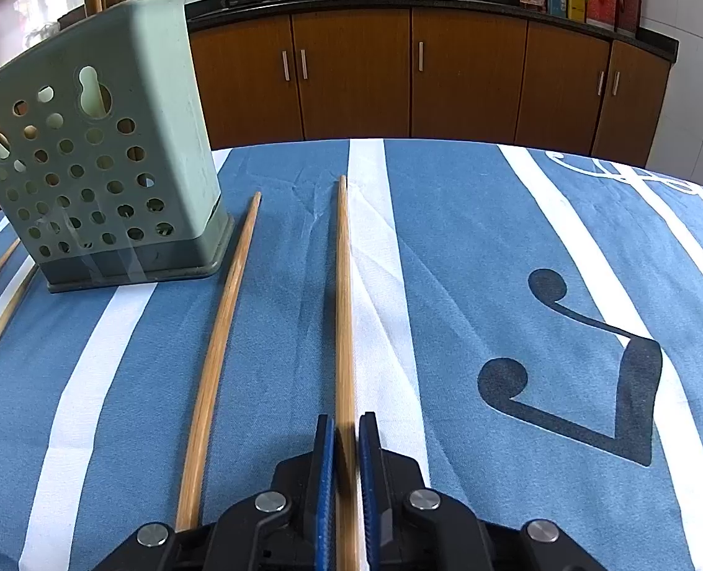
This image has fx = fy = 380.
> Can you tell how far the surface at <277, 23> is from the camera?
98.9 cm
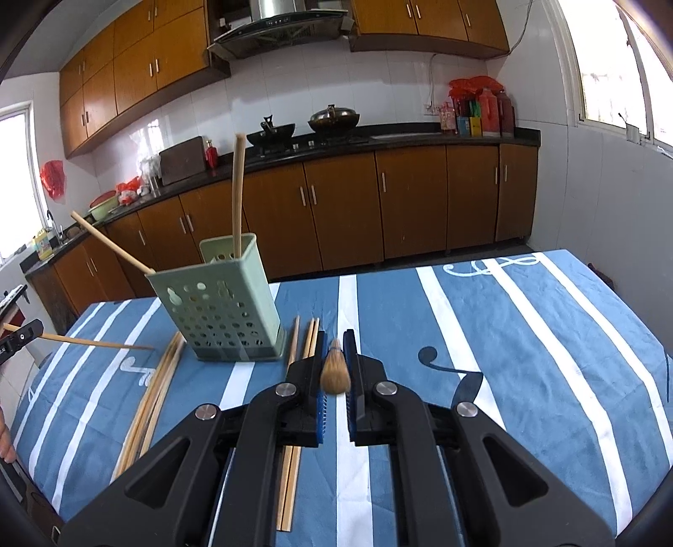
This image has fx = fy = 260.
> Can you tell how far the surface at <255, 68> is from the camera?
135.6 cm
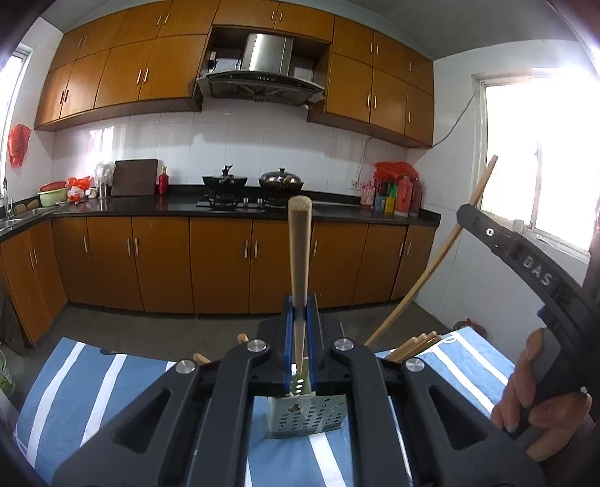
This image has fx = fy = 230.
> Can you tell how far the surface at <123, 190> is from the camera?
139.6 cm
